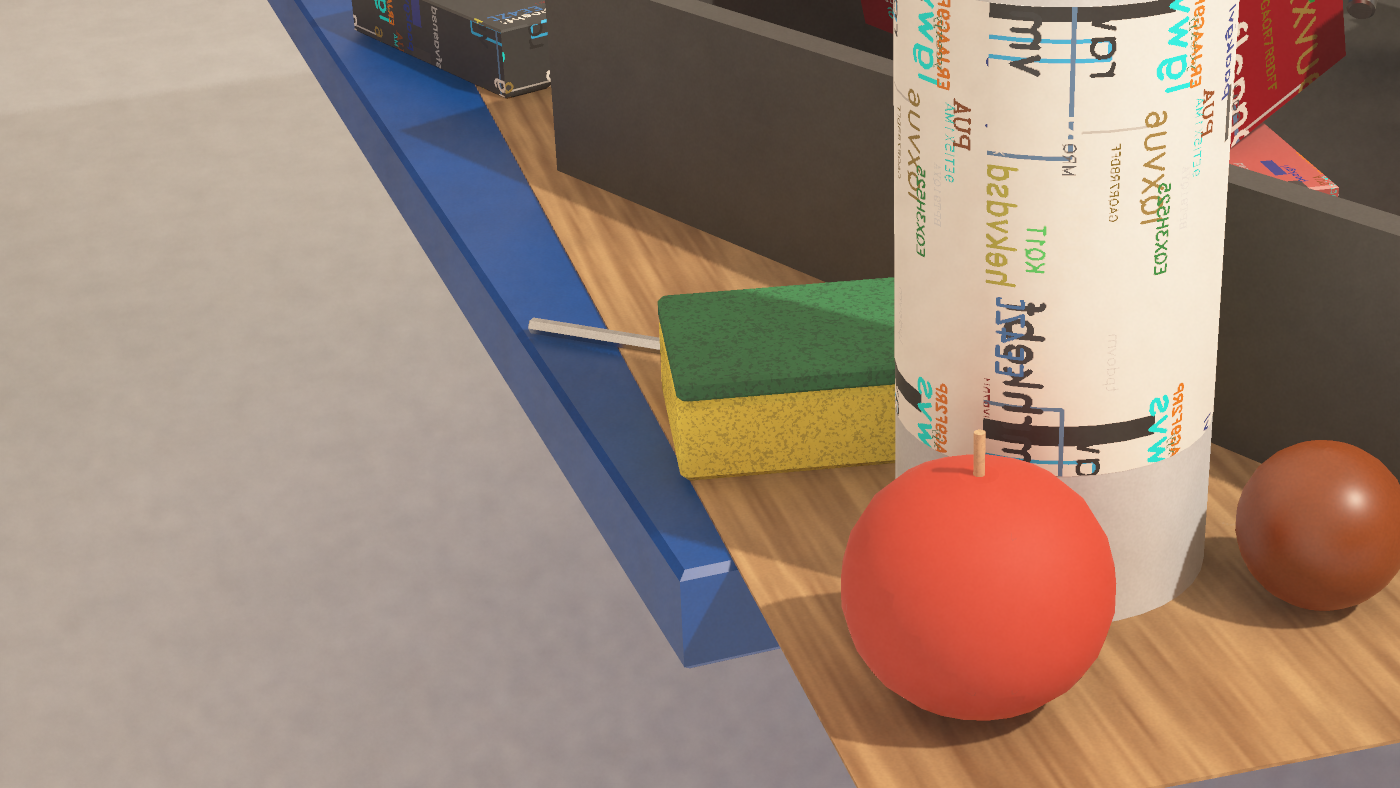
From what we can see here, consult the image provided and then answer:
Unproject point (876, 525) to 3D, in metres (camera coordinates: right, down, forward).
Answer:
(0.038, 0.028, 0.499)

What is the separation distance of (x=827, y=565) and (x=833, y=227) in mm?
175

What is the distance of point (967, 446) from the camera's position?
0.535 metres

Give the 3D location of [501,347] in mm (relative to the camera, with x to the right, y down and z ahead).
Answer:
(-63, -15, 741)

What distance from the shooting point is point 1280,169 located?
72.6 cm

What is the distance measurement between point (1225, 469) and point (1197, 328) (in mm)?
96

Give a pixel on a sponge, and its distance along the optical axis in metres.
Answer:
[780, 377], 0.607 metres

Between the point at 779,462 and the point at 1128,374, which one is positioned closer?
the point at 1128,374

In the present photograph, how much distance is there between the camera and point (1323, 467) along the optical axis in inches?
20.89

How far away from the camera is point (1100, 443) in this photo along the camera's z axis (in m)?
0.526

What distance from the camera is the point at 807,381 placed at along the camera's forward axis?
0.608m

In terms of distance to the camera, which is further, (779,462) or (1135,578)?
(779,462)

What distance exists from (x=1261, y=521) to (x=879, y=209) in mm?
204

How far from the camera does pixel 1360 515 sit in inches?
20.67

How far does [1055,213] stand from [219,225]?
2.114m

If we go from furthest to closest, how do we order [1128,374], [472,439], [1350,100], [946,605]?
[472,439], [1350,100], [1128,374], [946,605]

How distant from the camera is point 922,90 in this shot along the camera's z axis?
0.509 metres

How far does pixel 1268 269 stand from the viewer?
59.3cm
